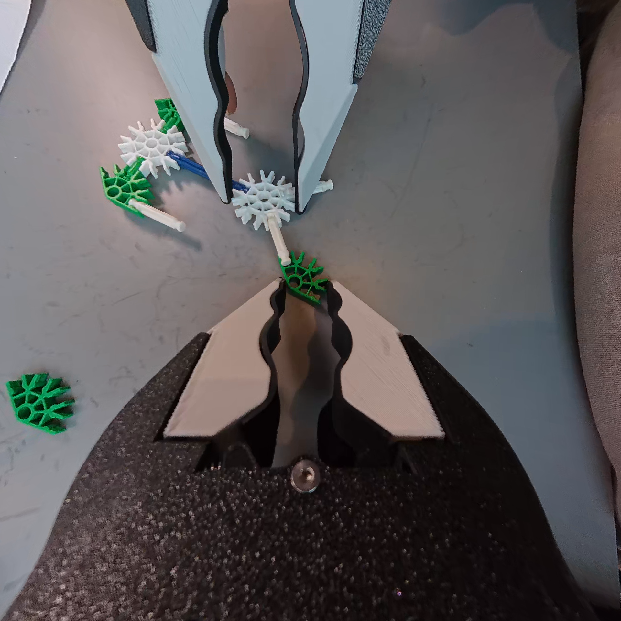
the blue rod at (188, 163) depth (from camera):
16 cm.
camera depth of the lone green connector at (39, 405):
14 cm.
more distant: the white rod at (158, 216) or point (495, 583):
The white rod at (158, 216).
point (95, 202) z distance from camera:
16 cm.
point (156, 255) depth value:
16 cm.
